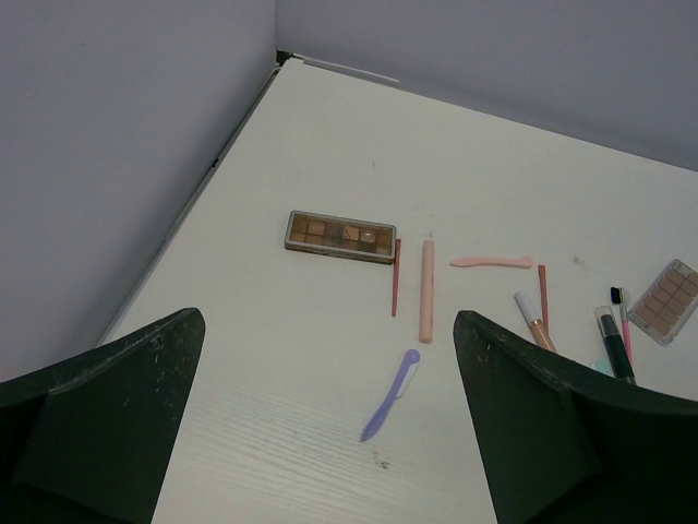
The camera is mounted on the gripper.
For this image, determine the depth of the thin red stick located at <396, 275>. I need it in mm. Tell me briefly. -> About 489 millimeters from the camera.
how far the lilac applicator located at <393, 394> from the thin red stick located at <396, 275>
I need it in mm. Tell me briefly. -> Looks like 137 millimeters.
What's the range from the camera to the pink stick located at <426, 288> (mm)? Tell me briefly. -> I'd say 482 millimeters.
If you stretched a string from point <180, 93> straight to the pink stick located at <426, 288>, how long would it be (mm)? Tell me briefly. -> I'd say 353 millimeters.
Say how far point <345, 374> is from point <193, 417>. I need it in mm. Tell me briefly. -> They're about 146 millimeters apart.
how far away is point <462, 318> from the camera in this shot
I need it in mm. Tell me briefly. -> The camera is 144 millimeters from point <462, 318>.
Camera-wise, the lilac applicator located at <393, 394> or point <56, 392>, which is closer? Tell me briefly. -> Point <56, 392> is the nearer one.
